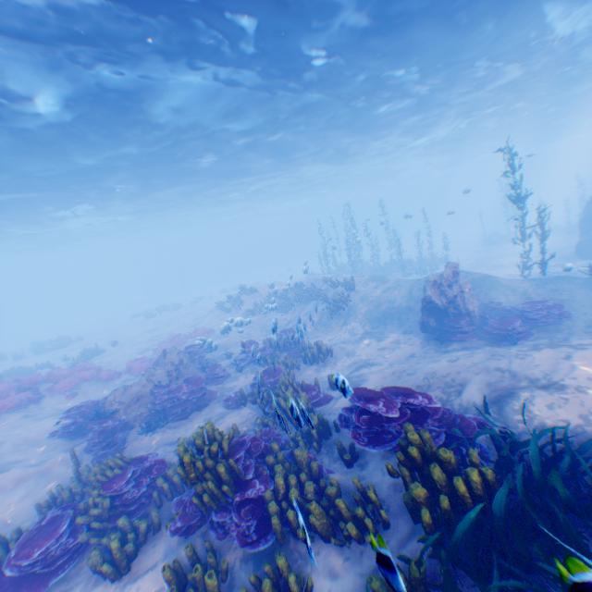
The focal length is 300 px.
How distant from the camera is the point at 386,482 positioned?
507 centimetres

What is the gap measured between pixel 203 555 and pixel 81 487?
459 centimetres

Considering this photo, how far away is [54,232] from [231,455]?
1744 inches

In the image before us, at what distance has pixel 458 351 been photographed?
10422 millimetres

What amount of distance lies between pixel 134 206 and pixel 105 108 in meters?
21.8

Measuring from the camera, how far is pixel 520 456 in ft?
14.3

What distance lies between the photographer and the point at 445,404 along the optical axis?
20.6 feet

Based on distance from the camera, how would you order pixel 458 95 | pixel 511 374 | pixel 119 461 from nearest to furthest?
pixel 511 374
pixel 119 461
pixel 458 95

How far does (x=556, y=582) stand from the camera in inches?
124

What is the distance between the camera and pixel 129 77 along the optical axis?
37.7 ft

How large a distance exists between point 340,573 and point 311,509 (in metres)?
0.83

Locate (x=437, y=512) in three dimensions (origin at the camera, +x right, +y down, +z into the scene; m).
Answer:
(1.82, 2.78, 3.79)

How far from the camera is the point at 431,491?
4.21 m

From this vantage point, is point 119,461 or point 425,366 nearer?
point 119,461

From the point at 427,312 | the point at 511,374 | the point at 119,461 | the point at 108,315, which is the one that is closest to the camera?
the point at 511,374

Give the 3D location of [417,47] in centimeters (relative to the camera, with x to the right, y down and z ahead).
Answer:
(566, -1155, 1377)

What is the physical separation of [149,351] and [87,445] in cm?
1124

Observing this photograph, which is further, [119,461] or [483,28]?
[483,28]

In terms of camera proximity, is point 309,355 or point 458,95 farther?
point 458,95

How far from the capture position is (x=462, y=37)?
13742mm

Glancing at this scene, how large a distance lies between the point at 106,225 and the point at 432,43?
41290 mm

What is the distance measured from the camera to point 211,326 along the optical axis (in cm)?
2367

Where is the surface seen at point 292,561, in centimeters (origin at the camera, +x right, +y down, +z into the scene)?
(-5, 408, 456)
